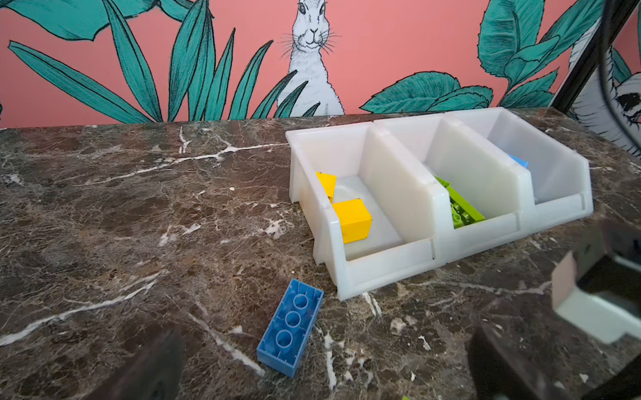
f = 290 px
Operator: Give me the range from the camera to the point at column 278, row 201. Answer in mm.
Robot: ~377 millimeters
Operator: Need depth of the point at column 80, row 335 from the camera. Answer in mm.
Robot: ~248 millimeters
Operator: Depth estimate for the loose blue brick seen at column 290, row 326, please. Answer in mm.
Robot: ~246 millimeters
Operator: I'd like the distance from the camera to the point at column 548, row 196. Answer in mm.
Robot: ~415 millimeters
